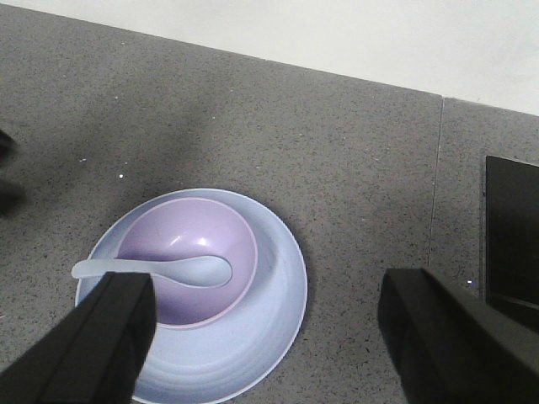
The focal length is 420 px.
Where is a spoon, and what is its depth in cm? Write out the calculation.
Pixel: (206, 271)
Opposite edges: (72, 271), (231, 271)
Span in pixels = 231 - 72 = 159 px
Actual span ≈ 14.6 cm
Distance from the camera = focal length · actual span / span in pixels = 420 · 14.6 / 159 = 38.6 cm
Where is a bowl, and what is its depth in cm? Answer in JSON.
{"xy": [184, 227], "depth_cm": 43.8}
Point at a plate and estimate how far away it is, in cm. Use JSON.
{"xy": [208, 364], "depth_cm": 38.0}
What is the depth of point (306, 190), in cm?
50.6
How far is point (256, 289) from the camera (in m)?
0.421
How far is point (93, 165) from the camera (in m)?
0.523
